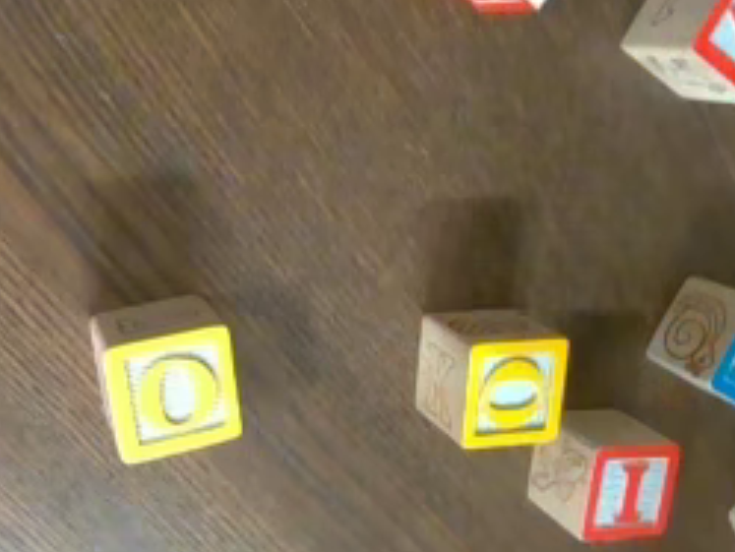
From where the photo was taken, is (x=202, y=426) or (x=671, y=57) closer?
(x=202, y=426)

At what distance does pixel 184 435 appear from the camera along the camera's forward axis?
9.08 inches

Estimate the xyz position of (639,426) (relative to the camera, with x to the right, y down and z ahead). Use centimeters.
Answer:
(8.2, 4.6, 29.9)

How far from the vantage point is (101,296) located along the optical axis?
0.24 meters

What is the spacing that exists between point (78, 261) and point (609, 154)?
0.16 meters

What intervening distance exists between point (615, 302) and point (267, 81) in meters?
0.13

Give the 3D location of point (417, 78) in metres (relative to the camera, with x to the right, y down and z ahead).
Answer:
(0.013, -0.054, 0.266)

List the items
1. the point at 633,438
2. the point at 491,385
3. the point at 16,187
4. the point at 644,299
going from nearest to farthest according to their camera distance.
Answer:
1. the point at 16,187
2. the point at 491,385
3. the point at 633,438
4. the point at 644,299

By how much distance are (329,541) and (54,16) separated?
169mm

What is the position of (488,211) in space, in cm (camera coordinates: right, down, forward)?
(3.4, -1.9, 28.4)

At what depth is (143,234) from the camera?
0.25 meters

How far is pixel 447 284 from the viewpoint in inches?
11.20

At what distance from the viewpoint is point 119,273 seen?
0.25m

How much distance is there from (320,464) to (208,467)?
0.03 metres

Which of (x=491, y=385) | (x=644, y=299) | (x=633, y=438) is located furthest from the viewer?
(x=644, y=299)

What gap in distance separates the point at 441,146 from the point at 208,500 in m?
0.12

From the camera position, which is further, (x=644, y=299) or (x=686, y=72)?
(x=644, y=299)

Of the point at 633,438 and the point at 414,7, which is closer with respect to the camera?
the point at 414,7

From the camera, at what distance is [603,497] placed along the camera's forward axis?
285mm

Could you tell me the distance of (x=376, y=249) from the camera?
0.27 metres

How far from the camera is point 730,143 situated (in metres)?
0.31

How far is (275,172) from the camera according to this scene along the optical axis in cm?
25.7

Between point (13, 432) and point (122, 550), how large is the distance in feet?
0.16
